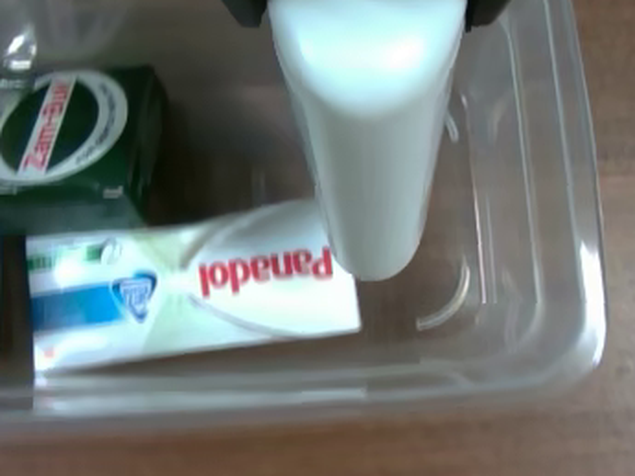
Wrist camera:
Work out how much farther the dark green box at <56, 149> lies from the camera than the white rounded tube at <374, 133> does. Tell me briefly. It's 121 mm deeper.
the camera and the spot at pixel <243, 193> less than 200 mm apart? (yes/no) no
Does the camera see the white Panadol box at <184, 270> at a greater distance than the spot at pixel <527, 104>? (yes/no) yes
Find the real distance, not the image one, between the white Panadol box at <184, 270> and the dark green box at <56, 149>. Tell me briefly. Roughly 61 mm in a straight line.
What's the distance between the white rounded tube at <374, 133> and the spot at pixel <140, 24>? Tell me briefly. Roughly 210 mm.
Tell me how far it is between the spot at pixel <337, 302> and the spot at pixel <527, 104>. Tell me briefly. Looks like 92 mm.
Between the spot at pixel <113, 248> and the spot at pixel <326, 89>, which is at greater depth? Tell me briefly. the spot at pixel <113, 248>
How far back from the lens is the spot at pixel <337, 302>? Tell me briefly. It's 211 mm away.
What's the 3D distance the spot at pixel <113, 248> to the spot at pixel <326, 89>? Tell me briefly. Just about 158 mm.
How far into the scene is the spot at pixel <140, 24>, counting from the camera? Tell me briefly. About 266 mm.
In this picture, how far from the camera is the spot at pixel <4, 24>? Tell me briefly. Roughly 264 mm.
